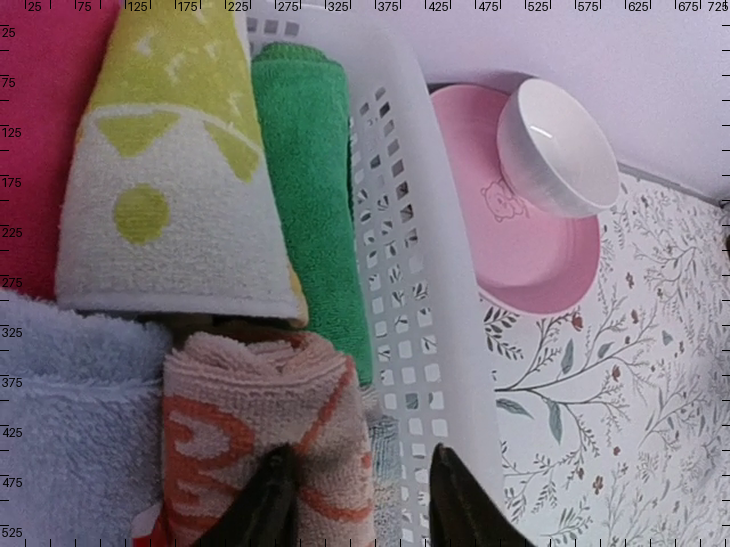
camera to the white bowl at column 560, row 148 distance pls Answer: 296 millimetres
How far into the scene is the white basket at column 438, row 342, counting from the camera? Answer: 134 millimetres
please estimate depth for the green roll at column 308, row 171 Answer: 154 millimetres
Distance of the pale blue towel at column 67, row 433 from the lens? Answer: 62 millimetres
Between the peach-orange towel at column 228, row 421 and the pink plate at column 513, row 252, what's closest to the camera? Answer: The peach-orange towel
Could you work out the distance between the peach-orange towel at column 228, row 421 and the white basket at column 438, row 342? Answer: 81 millimetres
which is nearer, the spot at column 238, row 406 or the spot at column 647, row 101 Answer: The spot at column 238, row 406
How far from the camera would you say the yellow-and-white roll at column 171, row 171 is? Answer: 92 millimetres
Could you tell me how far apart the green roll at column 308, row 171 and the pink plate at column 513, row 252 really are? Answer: 193 millimetres
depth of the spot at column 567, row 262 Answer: 300 millimetres
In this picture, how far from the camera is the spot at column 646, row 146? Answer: 387 millimetres
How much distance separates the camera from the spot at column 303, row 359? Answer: 84 millimetres
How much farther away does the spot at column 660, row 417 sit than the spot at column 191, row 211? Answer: 224 millimetres
